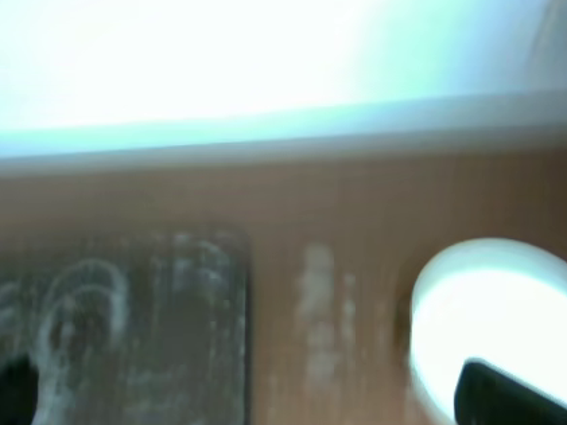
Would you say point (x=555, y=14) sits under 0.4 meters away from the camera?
no
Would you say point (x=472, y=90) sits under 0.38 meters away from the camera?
no
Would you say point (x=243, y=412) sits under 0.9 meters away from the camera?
yes
